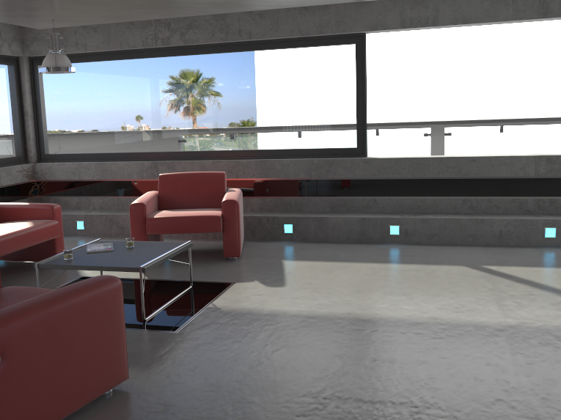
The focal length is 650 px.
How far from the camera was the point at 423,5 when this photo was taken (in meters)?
7.56

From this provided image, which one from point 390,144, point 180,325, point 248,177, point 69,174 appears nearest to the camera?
point 180,325

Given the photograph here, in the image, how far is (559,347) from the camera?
427cm

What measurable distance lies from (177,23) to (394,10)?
2.72 m

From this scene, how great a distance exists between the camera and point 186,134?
342 inches

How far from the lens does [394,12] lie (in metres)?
7.64

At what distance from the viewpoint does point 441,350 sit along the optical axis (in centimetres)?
427

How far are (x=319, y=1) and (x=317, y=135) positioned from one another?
2045mm

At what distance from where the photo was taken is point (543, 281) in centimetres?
586

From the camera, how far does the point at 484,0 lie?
24.3 feet

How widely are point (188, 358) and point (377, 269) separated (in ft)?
9.00

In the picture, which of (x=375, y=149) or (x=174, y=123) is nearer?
(x=174, y=123)

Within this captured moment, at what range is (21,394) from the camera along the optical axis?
301cm

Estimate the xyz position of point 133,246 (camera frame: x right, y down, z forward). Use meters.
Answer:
(-1.31, 0.33, 5.73)

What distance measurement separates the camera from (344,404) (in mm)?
3513

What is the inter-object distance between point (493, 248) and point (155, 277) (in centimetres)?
366

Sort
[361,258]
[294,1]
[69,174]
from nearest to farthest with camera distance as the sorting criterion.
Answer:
1. [294,1]
2. [361,258]
3. [69,174]

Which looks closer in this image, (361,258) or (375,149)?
(361,258)

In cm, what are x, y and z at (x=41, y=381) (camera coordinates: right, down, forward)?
(-117, 84, 312)

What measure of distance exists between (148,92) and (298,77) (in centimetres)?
208

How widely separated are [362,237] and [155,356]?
3.97m

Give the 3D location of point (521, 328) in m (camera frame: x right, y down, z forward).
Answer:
(1.68, 0.83, 4.64)

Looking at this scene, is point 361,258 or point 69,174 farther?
point 69,174
